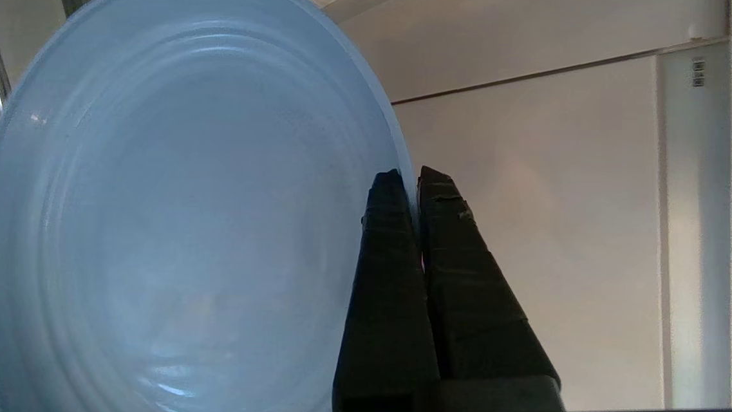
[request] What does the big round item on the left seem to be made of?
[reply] Smooth, shiny plastic or ceramic
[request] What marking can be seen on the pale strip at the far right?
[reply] There is a small dark, blocky mark near the top of the strip.
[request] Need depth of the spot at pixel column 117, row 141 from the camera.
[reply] 20.1 centimeters
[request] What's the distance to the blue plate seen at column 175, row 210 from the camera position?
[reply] 19.4 centimeters
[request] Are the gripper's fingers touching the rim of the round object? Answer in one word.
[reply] Yes
